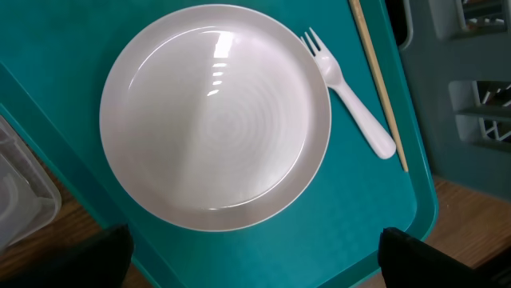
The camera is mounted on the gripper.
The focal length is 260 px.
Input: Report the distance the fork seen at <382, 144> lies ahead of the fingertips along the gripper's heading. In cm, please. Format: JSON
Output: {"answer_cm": 16.7}
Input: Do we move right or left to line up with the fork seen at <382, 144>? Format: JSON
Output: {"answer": "right"}
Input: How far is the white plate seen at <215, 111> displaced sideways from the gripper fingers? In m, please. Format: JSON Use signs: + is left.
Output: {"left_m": 0.034}
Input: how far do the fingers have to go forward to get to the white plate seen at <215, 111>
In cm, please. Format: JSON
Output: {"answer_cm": 14.2}
